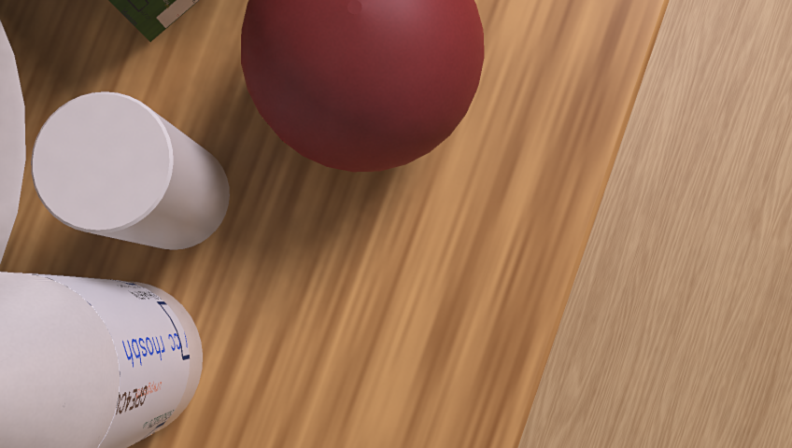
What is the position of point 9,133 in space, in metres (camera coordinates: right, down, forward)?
(-0.116, -0.027, 0.240)

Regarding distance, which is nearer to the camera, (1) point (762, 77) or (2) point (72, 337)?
(2) point (72, 337)

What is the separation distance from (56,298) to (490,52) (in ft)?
0.498

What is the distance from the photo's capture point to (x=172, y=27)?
10.17 inches

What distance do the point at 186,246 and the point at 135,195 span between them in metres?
0.059

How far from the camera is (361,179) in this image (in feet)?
0.828

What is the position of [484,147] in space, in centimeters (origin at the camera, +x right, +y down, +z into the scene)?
(2.8, -2.4, 25.3)

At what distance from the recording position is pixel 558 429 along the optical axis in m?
1.041

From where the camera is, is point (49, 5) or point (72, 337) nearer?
point (72, 337)

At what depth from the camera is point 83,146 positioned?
0.630 feet

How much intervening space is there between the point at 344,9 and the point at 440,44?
0.98 inches

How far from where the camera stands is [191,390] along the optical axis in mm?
242

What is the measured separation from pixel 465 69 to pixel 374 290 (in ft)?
0.258

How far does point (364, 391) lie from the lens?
246mm

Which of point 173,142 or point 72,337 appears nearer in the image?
point 72,337

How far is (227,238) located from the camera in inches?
9.89

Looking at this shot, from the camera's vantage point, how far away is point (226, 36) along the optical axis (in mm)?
258
